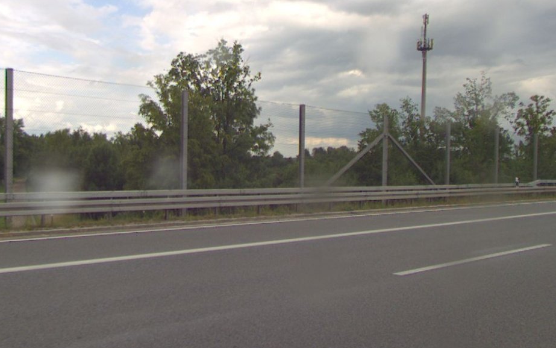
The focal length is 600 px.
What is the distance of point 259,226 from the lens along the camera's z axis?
1586 cm

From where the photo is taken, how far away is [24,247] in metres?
10.7

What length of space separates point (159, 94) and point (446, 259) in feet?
95.0

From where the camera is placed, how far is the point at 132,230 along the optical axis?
1426 cm

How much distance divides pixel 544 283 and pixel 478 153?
247 ft

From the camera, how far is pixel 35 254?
32.4 feet

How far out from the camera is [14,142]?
590 inches

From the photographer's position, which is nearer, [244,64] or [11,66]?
[11,66]

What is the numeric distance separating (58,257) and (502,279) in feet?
22.4

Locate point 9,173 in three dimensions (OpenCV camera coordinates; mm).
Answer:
(-7043, -10, 14956)

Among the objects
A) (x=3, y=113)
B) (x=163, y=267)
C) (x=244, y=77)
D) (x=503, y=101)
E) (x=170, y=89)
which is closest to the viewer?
(x=163, y=267)

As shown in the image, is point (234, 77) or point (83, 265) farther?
point (234, 77)

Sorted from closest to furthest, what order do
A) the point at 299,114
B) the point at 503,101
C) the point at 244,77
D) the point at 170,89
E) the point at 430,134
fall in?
the point at 299,114 → the point at 170,89 → the point at 244,77 → the point at 430,134 → the point at 503,101

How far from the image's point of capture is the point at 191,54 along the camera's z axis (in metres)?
41.5

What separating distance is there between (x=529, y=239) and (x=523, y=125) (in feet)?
241

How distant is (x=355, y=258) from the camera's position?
10.5 metres

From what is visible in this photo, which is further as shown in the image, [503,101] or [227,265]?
[503,101]

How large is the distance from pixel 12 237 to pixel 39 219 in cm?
199

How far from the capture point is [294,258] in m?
10.2

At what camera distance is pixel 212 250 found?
11.0 metres

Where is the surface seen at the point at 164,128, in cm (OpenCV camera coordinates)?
(-705, -270, 3626)

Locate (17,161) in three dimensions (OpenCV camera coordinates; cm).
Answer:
(-686, -31, 1502)

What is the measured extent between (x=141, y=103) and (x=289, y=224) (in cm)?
2444
